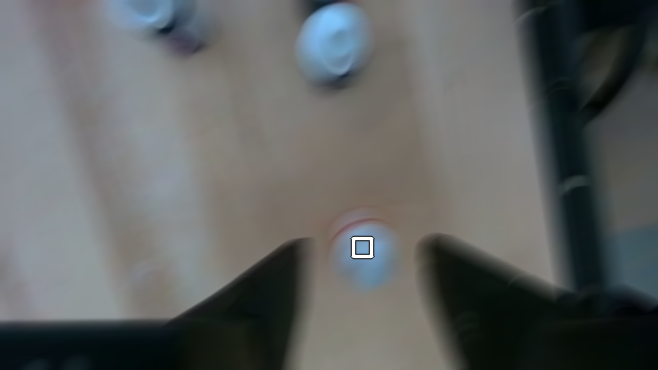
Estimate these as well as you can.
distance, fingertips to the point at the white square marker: 1cm.
